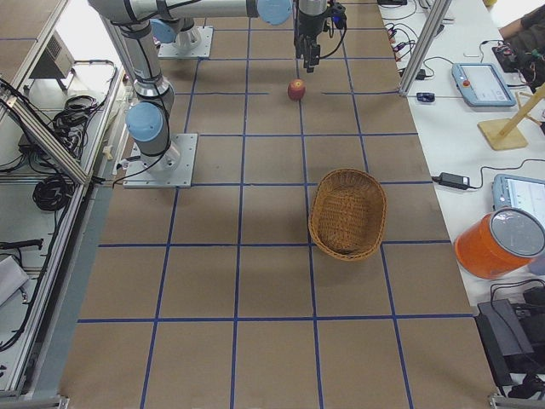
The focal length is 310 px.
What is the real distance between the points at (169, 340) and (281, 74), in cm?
120.6
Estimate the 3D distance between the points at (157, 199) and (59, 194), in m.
1.136
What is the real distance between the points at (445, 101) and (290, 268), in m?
1.140
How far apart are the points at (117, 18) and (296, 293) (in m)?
0.866
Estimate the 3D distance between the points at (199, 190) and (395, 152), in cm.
78.1
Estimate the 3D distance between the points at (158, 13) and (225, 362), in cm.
90.5
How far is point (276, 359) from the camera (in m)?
0.894
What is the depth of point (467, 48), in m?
1.694
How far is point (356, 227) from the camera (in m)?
1.074
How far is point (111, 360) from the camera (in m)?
0.892
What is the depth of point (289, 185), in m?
1.182
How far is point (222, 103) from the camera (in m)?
1.396
